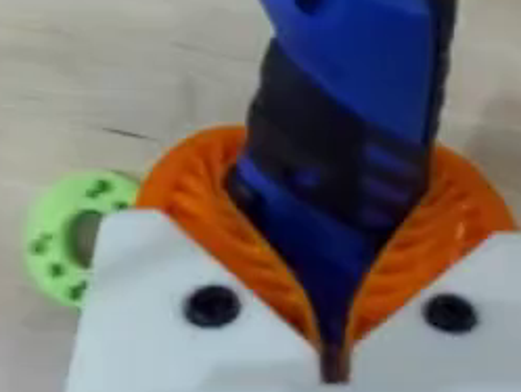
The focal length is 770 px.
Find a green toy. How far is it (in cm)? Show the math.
Position in the image: (97, 193)
Edge pixels: (40, 290), (99, 172)
Size in pixels = sqrt((99 - 40)^2 + (290 - 172)^2) = 132 px
True size: about 8.3 cm
Depth = focal length * true size / size in pixels = 770 * 8.3 / 132 = 48.4 cm
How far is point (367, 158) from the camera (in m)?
0.165
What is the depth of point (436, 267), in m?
0.150
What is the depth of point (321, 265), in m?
0.169
